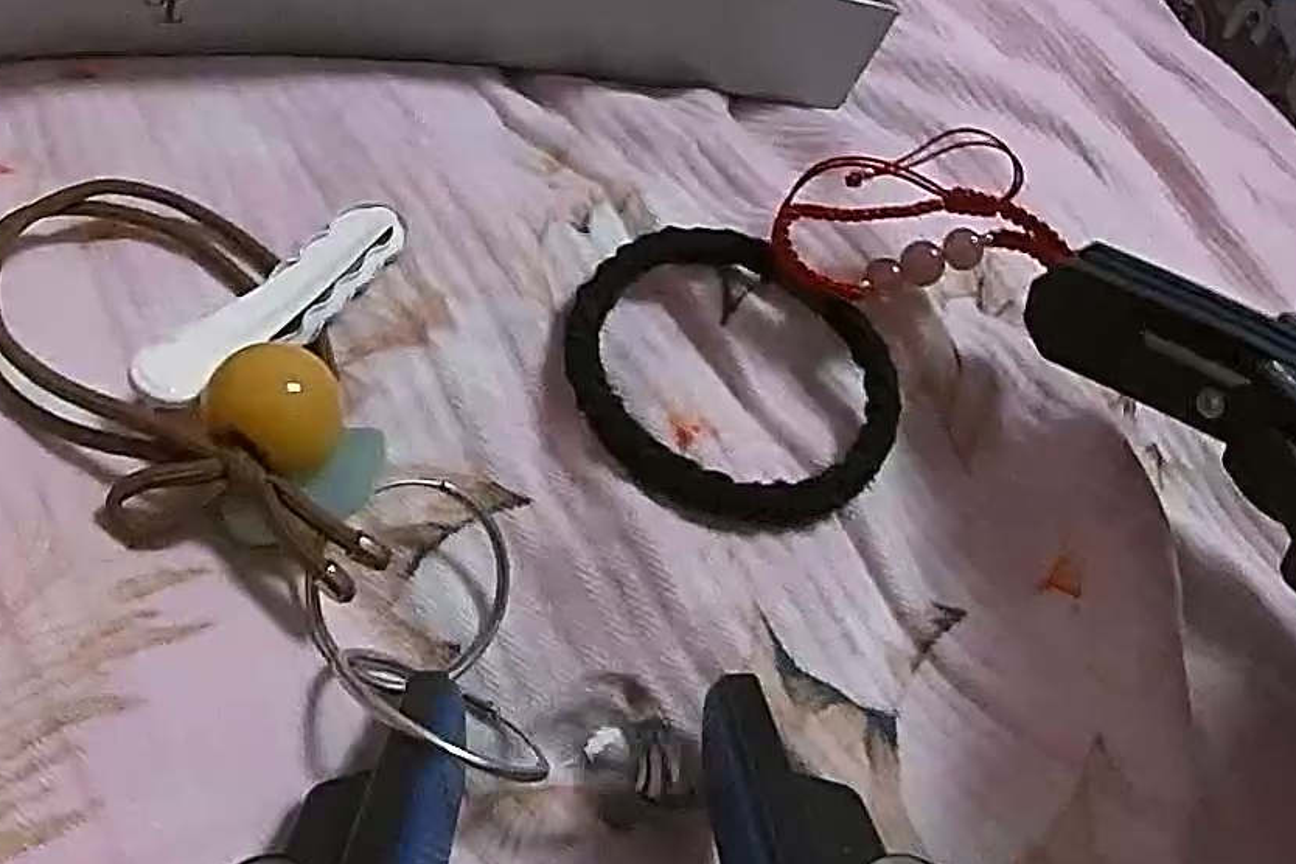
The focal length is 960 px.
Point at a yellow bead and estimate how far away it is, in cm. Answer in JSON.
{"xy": [274, 397], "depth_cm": 10.7}
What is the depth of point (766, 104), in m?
0.228
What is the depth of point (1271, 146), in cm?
37.1
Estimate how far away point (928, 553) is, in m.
0.147
